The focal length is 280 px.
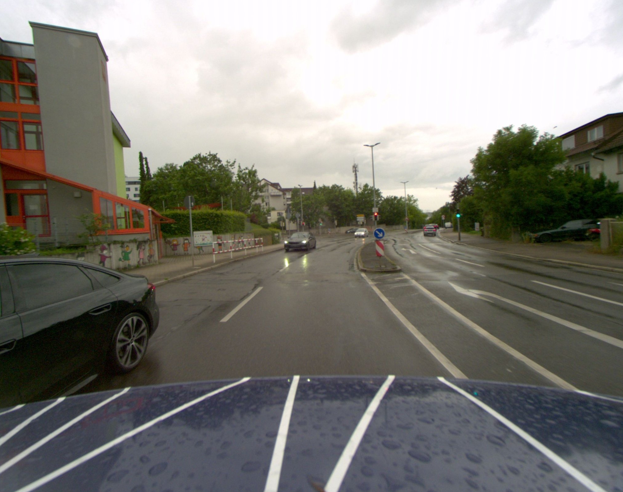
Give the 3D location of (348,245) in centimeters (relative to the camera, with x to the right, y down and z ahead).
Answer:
(319, -4, 2564)

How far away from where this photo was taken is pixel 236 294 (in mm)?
7867

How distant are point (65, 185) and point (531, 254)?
22963mm

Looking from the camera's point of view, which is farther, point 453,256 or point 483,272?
point 453,256

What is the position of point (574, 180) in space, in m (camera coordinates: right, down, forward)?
(16.66, -4.19, 18.77)

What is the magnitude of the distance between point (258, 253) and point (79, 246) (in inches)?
431

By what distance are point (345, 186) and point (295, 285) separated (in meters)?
71.3

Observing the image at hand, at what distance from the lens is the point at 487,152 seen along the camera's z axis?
22298 millimetres

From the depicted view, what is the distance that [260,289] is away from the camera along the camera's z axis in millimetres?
8372

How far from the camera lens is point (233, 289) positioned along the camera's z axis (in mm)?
8375

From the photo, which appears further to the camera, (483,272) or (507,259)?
(507,259)

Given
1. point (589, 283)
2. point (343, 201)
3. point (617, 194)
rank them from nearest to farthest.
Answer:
1. point (589, 283)
2. point (617, 194)
3. point (343, 201)

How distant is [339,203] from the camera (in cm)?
7608

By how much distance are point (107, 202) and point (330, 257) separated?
11.3 metres

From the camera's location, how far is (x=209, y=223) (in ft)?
68.0

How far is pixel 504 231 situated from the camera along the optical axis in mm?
24300

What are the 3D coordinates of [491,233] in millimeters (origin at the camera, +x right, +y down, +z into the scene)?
(17485, -1248, 28615)

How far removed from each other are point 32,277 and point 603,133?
32656 millimetres

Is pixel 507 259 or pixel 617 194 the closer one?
pixel 507 259

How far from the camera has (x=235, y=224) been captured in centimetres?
2361

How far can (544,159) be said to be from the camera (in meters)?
19.3

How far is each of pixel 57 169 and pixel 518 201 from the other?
28.1 meters

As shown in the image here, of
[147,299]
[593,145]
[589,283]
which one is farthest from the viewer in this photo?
[593,145]
